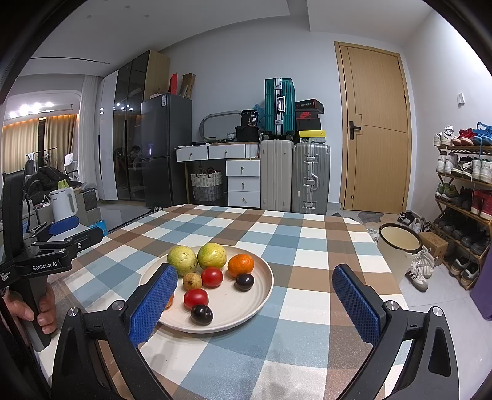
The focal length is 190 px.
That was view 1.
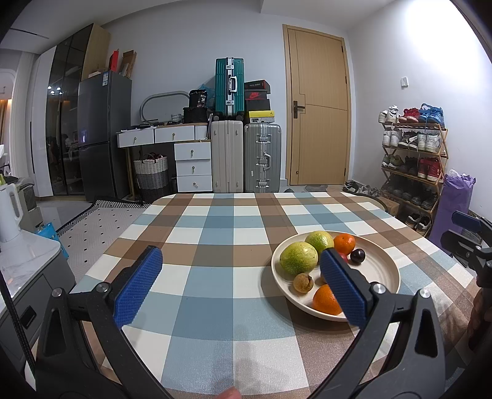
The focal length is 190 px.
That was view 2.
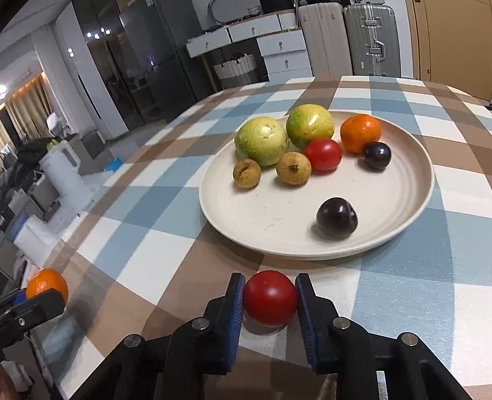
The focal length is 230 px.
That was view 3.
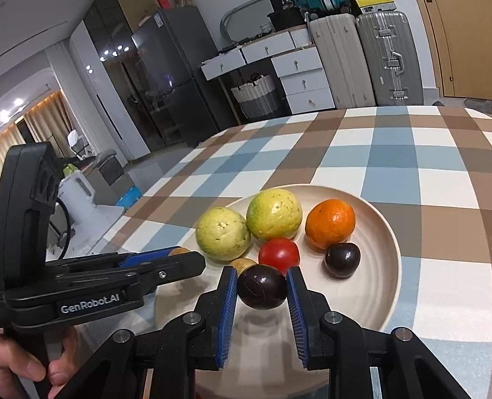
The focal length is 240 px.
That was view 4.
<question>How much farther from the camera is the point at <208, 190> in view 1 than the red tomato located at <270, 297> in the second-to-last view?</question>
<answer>2.07 m.</answer>
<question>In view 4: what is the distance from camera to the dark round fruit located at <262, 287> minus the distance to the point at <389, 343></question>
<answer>Approximately 0.06 m.</answer>
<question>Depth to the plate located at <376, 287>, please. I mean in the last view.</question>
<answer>Approximately 0.14 m.</answer>
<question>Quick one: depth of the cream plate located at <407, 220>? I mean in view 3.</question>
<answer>Approximately 0.11 m.</answer>
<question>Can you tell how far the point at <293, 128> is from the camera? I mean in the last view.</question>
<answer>Approximately 0.47 m.</answer>
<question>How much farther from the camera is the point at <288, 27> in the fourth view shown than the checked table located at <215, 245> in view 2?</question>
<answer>1.10 m.</answer>
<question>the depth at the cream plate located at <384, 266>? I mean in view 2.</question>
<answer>Approximately 0.25 m.</answer>
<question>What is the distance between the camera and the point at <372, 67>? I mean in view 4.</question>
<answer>Approximately 1.24 m.</answer>
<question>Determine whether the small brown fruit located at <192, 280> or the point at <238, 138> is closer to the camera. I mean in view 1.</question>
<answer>The small brown fruit located at <192, 280>.</answer>
